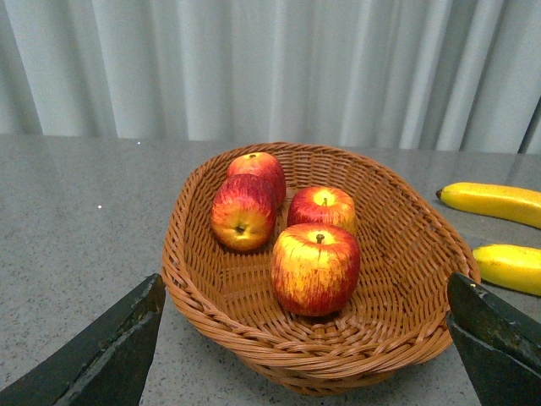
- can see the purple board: No.
- pixel of the apples: [315, 266]
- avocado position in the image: Not in the image.
